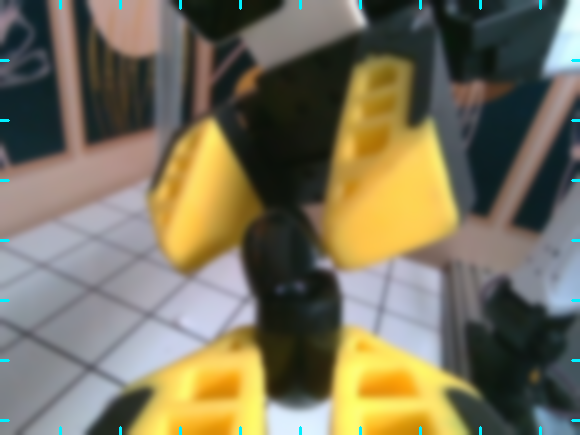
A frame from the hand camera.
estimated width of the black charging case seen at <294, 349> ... 2.0 cm
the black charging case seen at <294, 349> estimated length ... 4.6 cm
